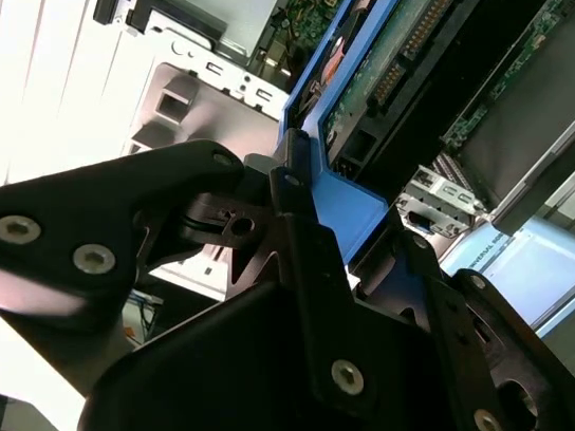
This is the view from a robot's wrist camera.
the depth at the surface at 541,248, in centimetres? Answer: approximately 52.3 cm
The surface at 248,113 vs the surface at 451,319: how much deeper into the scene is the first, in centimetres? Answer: approximately 37.9 cm
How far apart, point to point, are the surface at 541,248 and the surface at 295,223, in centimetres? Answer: approximately 53.8 cm
